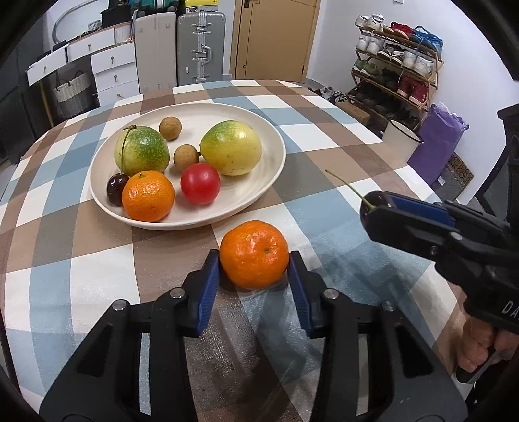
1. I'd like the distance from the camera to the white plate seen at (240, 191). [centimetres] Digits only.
19.8
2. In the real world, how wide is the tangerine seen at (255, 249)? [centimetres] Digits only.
4.4
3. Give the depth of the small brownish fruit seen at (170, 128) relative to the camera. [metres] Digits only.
0.229
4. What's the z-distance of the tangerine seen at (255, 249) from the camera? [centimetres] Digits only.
11.9
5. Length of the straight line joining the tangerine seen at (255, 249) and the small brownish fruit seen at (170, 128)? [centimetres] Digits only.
19.9
